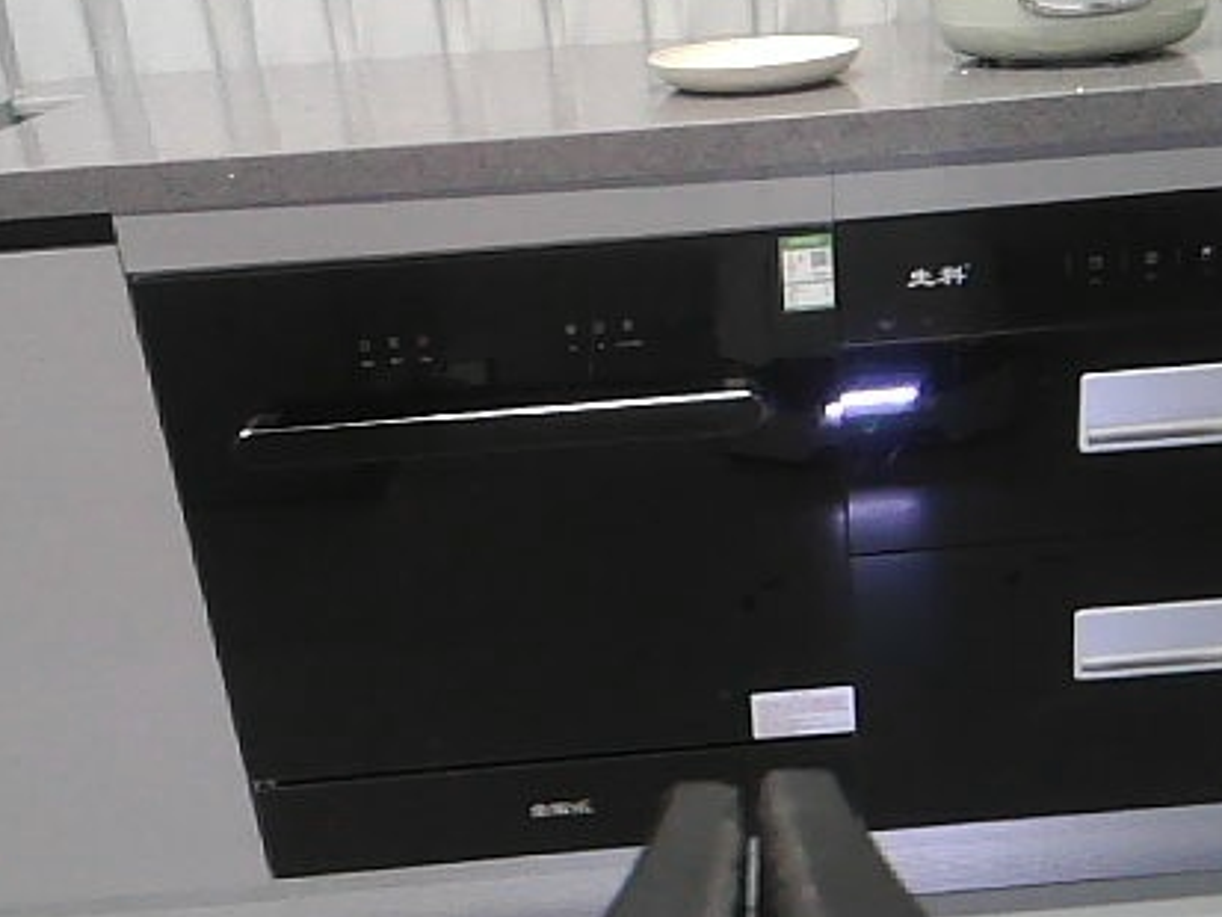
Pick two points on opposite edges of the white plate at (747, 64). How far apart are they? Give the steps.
Actual size ≈ 17.4 cm
Edge pixels: (655, 71), (853, 57)
Size in the image = √((853 − 655)² + (71 − 57)²) = 198 px
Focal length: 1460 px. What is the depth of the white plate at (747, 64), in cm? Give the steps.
Distance = focal length × actual size / size in the image = 1460 × 17.4 / 198 = 128.3 cm
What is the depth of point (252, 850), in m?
1.434
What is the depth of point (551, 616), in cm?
134.2
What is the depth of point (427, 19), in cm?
173.7
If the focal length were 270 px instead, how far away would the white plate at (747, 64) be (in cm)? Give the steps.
Distance = focal length × actual size / size in the image = 270 × 17.4 / 198 = 23.7 cm
